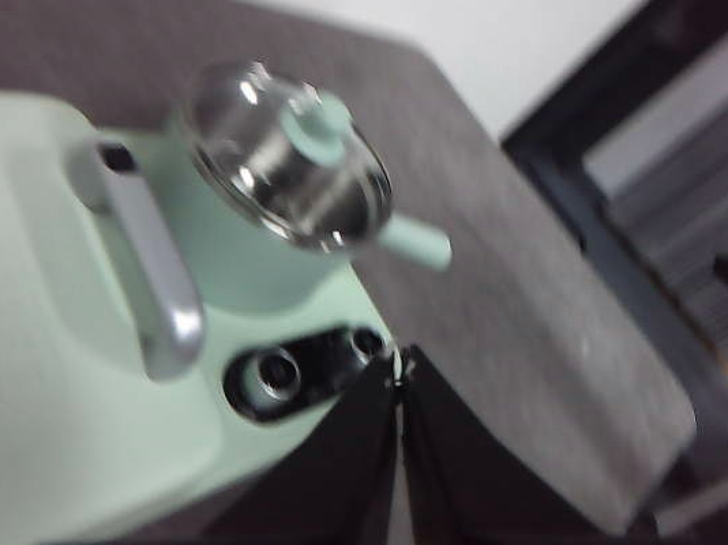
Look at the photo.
Q: Please tell me how long the lid is. Give it in inches. A rough figure will do.
A: 6 inches
